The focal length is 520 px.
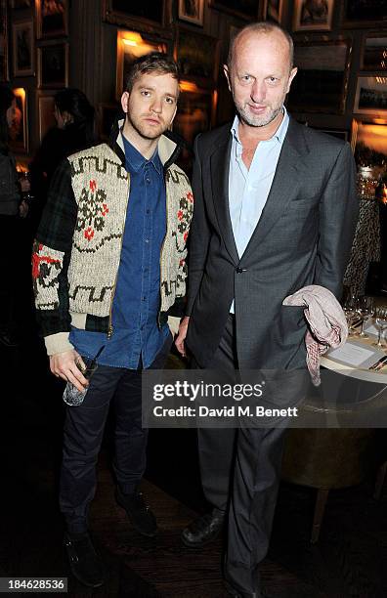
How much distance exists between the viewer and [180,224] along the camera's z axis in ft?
6.53

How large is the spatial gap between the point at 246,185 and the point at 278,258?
0.93 feet

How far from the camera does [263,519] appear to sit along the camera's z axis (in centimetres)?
200

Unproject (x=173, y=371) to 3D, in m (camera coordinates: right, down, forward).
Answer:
(-0.11, 0.39, 2.79)

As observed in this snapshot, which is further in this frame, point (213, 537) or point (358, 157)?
point (358, 157)

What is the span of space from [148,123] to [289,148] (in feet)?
1.61

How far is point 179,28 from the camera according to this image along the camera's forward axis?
5973 mm

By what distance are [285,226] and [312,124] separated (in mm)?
6347

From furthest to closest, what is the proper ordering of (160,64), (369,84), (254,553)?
(369,84) → (254,553) → (160,64)

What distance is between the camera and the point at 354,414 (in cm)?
215

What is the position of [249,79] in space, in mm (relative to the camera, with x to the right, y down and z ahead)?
(185, -720, 1704)

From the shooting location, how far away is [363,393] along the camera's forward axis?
2965 mm

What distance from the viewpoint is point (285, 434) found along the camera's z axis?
6.89ft

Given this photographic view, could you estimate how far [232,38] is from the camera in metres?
1.76

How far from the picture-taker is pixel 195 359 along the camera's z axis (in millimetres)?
2154

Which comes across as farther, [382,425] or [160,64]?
[382,425]

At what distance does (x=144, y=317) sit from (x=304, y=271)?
615mm

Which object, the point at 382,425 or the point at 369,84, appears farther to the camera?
the point at 369,84

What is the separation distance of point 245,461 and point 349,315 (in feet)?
4.04

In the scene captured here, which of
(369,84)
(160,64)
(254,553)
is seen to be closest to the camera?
(160,64)

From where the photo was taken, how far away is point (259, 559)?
2.04 m

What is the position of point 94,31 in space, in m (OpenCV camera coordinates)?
(-0.99, -2.67, 5.19)

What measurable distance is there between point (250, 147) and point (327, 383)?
63.1 inches
